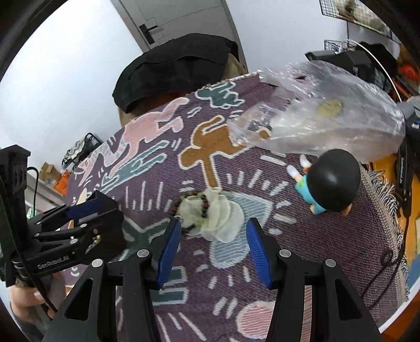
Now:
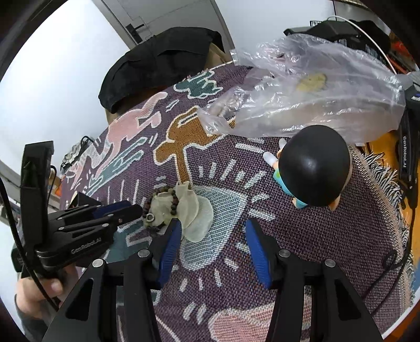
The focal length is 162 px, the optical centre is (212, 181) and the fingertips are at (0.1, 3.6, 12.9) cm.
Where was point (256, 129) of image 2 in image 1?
[285, 146]
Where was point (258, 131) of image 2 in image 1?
[288, 148]
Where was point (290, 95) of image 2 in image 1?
[314, 118]
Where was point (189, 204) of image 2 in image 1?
[220, 208]
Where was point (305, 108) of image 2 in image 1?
[328, 133]
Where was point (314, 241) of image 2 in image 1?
[327, 241]
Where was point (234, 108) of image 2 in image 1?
[258, 122]
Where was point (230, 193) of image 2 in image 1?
[257, 199]
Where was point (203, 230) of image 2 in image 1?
[234, 232]
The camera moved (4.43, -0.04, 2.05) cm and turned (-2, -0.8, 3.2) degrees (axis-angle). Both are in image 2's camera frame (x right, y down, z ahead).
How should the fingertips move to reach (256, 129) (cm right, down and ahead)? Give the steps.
Match in image 1: (285, 146)
Lens distortion: too large to triangulate
Depth by eye ≈ 15.2 cm
Right of the camera ≈ 4.3 cm
Down from the camera ≈ -5.2 cm
From the fingertips = (right, down, depth) - fingertips = (4.3, -5.2, 15.2) - (0.1, 3.6, 12.9) = (4.2, -8.8, 2.3) cm
Would closing now pinch that exact spot? no
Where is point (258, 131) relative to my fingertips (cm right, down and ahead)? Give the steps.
Match in image 1: (288, 148)
Lens distortion: too large to triangulate
Depth by eye ≈ 15.2 cm
Right of the camera ≈ 4.6 cm
Down from the camera ≈ -5.0 cm
From the fingertips = (right, down, depth) - fingertips = (4.6, -5.0, 15.2) - (0.1, 3.6, 12.9) = (4.5, -8.6, 2.3) cm
Would closing now pinch that exact spot? no
